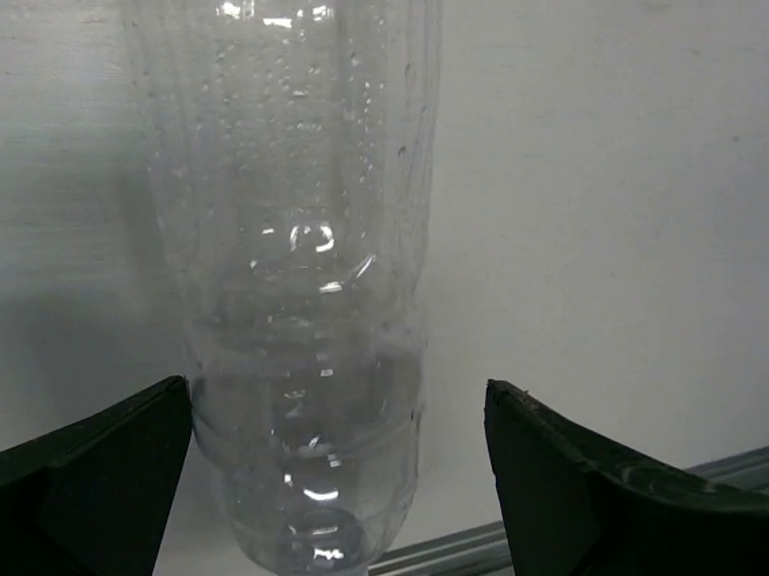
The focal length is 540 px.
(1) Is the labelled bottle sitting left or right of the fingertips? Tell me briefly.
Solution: Hmm, left.
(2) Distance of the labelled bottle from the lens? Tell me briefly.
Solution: The labelled bottle sits about 14.5cm away.
